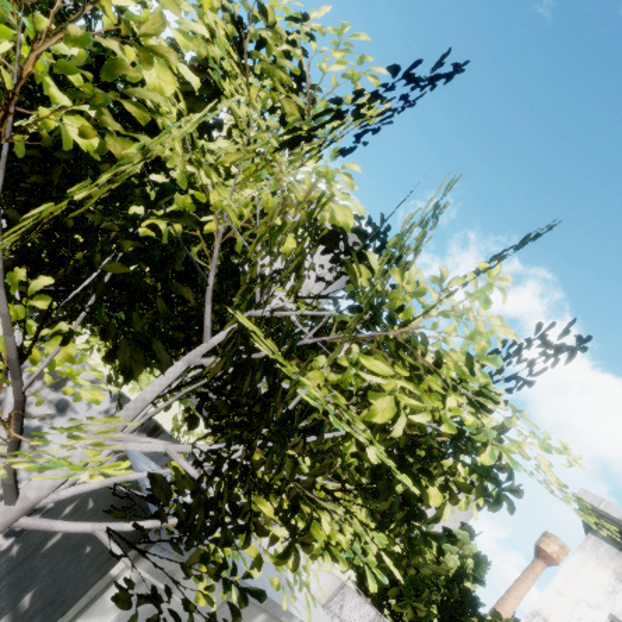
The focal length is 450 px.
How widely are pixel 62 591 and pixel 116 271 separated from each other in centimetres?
463

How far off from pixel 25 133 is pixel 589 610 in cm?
1382

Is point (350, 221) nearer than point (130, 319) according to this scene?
No

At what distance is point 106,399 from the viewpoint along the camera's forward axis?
8.23m

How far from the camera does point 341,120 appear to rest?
332 centimetres

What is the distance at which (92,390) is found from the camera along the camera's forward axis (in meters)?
4.73

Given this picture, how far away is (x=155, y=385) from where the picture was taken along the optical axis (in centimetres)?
423

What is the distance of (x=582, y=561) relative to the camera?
1064cm

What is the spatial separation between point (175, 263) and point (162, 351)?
52 cm

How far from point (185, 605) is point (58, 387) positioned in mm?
5419

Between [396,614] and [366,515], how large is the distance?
1658cm

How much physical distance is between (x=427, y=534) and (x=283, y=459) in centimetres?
172

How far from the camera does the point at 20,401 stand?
2.97 metres

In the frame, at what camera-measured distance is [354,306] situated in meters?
4.33

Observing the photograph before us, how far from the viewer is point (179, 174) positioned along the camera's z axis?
4.45 m

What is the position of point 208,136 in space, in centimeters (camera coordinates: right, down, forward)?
(-91, -154, 424)

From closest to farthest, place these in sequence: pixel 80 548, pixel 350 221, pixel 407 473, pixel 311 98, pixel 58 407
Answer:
pixel 407 473 < pixel 311 98 < pixel 350 221 < pixel 80 548 < pixel 58 407

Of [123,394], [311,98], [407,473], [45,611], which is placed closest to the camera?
[407,473]

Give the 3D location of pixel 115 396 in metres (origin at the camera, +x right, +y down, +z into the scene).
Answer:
(-3.66, 1.63, 8.30)

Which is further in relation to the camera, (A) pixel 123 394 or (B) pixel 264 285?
(A) pixel 123 394

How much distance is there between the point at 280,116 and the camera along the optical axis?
4.43 meters

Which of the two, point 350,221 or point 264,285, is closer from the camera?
point 264,285

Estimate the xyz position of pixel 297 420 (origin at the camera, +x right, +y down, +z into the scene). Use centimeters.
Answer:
(-8, 66, 263)
